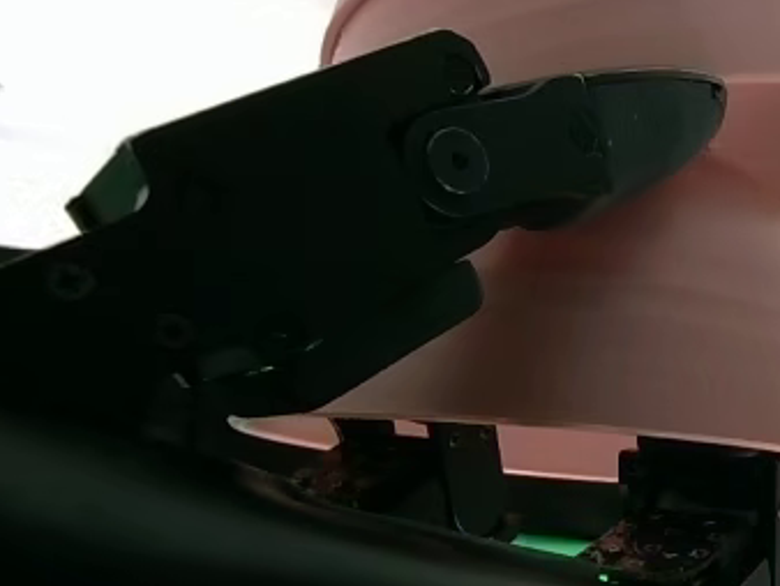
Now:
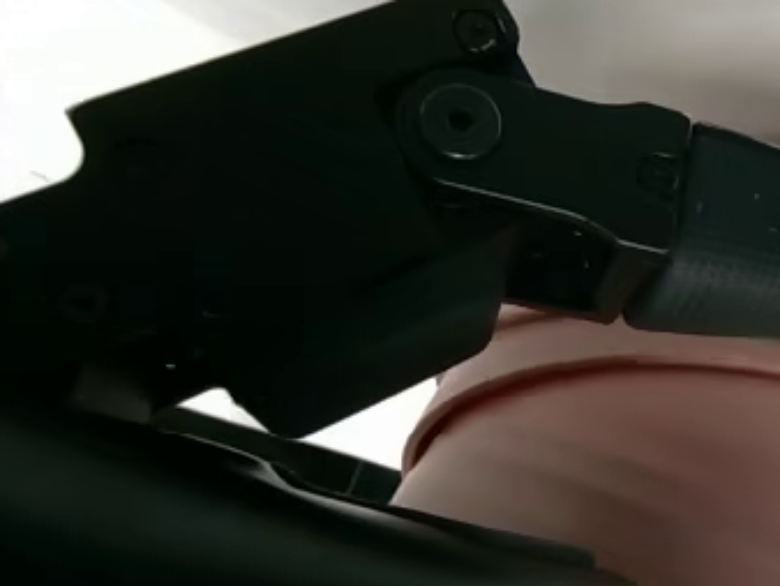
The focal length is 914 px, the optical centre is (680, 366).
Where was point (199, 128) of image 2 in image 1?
on the gripper
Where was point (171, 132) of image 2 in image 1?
on the gripper
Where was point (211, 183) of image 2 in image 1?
on the gripper
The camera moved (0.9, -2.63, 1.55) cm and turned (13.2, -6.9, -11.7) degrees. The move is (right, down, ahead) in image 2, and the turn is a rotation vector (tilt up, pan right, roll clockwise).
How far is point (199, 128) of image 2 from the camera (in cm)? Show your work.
In image 1: it moves with the camera, so can't triangulate
Depth ≈ 7.8 cm
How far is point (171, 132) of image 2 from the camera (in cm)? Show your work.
In image 1: it moves with the camera, so can't triangulate
Depth ≈ 7.7 cm
